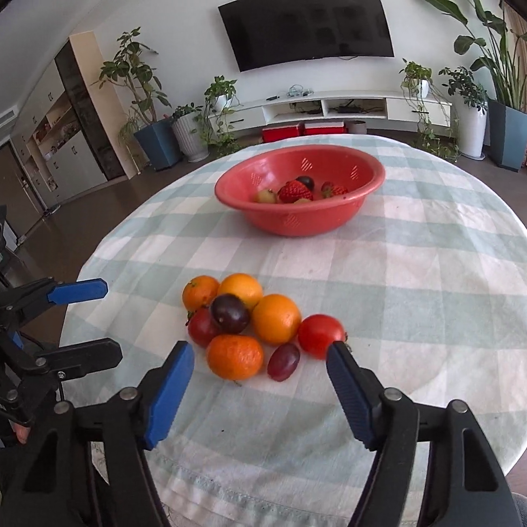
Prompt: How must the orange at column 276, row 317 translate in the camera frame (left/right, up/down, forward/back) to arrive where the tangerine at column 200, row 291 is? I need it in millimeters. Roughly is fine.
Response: left: 62 mm; up: 16 mm; forward: 39 mm

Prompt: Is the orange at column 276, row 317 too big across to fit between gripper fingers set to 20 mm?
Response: yep

